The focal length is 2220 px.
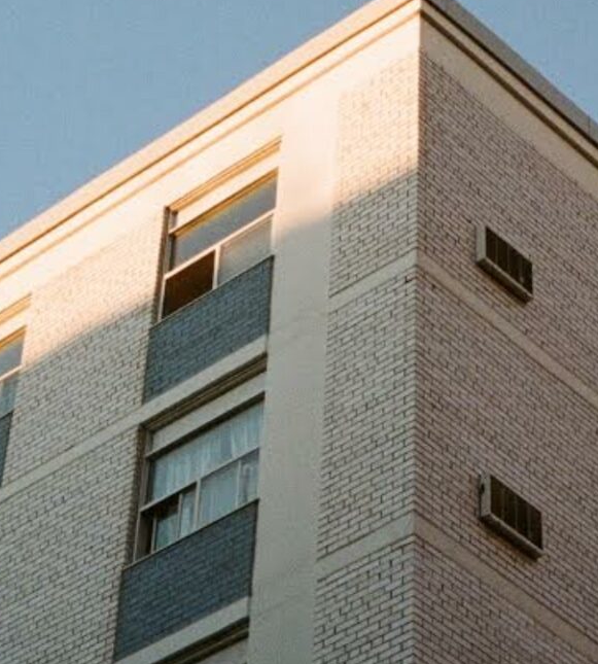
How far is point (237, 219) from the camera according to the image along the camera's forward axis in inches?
959

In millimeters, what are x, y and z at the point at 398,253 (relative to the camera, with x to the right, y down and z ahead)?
(964, -754, 21429)

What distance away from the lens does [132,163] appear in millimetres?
26025

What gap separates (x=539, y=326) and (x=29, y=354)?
632 cm

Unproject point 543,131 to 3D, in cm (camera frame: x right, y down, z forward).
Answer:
(270, -221, 2455)

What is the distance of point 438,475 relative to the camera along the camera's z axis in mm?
19512

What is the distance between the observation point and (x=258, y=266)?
23.2 metres

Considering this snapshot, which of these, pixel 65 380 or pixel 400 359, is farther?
pixel 65 380

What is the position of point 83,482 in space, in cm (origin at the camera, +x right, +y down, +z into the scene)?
(-223, 156, 2295)

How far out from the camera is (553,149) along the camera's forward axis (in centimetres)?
2451

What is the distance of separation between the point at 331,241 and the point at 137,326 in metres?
2.81

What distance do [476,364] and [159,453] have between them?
3612 millimetres

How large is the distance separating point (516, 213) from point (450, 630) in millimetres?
6105

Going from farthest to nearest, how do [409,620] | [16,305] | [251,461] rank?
[16,305]
[251,461]
[409,620]

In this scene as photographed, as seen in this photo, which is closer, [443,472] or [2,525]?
[443,472]

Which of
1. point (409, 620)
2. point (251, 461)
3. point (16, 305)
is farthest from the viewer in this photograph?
point (16, 305)

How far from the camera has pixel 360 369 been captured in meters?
20.7

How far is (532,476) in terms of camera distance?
20704 millimetres

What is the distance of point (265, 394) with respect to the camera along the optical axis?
21693mm

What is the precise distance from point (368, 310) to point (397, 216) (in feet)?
3.83

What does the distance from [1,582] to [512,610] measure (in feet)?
20.0

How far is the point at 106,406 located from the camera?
23.5 meters
